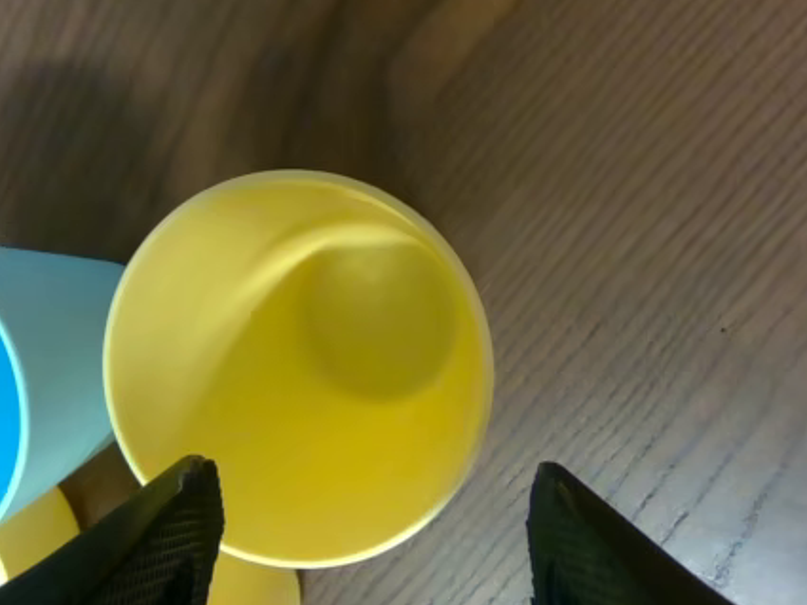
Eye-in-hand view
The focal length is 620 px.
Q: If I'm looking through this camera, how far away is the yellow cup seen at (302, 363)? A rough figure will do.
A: 19 centimetres
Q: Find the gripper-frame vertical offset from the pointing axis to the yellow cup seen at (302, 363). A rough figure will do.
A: down: 3 centimetres
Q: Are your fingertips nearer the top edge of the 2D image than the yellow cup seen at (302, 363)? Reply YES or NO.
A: NO
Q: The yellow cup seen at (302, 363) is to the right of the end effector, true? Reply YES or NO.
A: NO
